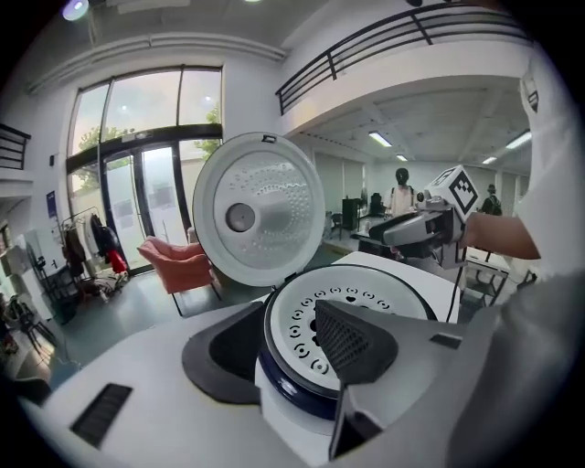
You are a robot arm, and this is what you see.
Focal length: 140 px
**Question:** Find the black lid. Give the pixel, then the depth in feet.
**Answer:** I can't answer that: there isn't a black lid in the photo.

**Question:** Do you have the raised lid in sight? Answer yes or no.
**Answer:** yes

